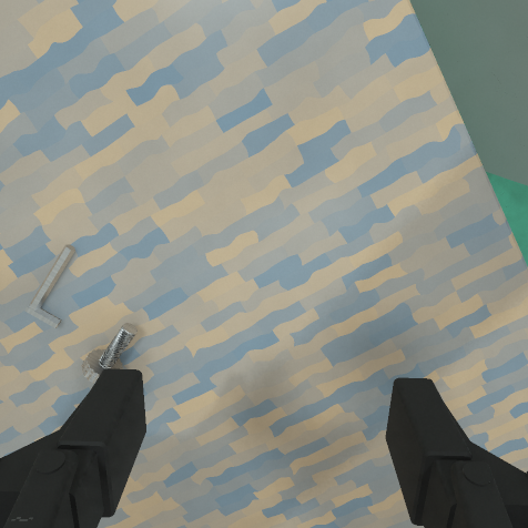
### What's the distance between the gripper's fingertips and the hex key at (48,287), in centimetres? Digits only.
21

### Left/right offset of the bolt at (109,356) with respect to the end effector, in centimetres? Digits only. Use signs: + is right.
-10

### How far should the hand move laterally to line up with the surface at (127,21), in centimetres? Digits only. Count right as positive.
-8

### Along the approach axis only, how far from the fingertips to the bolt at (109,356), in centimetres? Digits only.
14

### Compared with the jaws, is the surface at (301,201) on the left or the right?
right

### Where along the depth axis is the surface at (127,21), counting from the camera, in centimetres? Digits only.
22

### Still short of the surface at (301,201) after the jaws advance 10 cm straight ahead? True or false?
true

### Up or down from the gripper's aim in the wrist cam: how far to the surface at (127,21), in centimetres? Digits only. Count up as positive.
11

